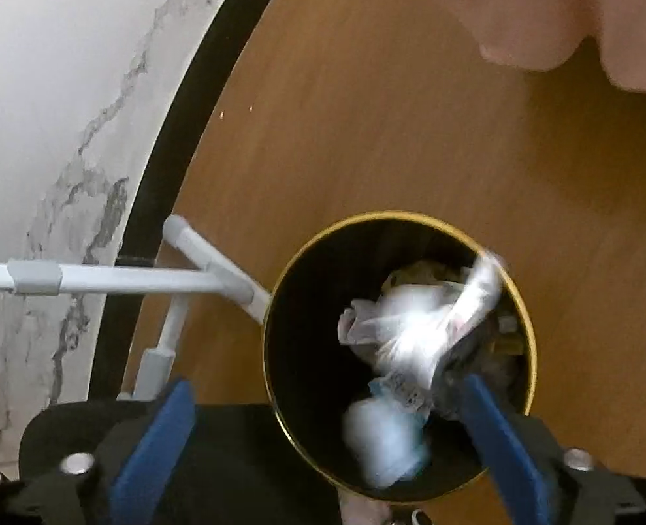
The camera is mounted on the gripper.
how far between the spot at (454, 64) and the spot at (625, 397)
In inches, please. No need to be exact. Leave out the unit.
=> 20
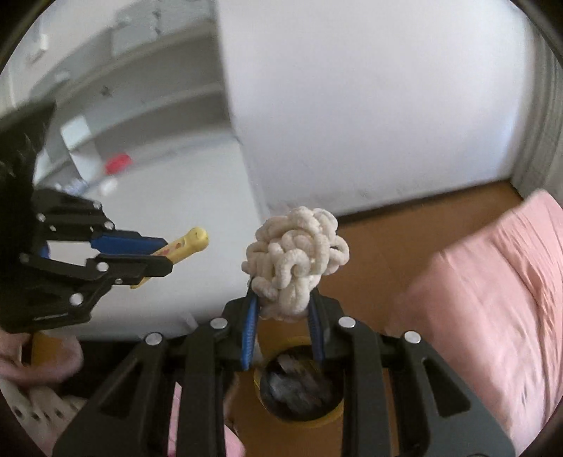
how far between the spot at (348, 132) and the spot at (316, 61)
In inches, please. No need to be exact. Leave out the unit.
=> 12
